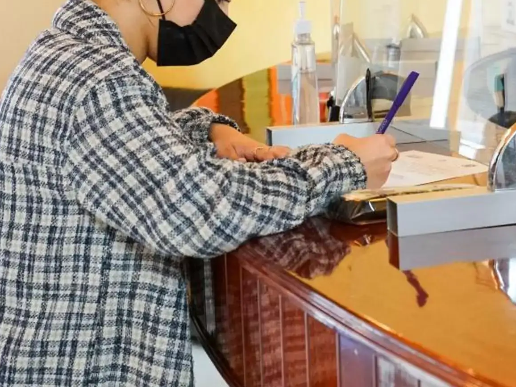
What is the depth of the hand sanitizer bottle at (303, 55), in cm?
273.6
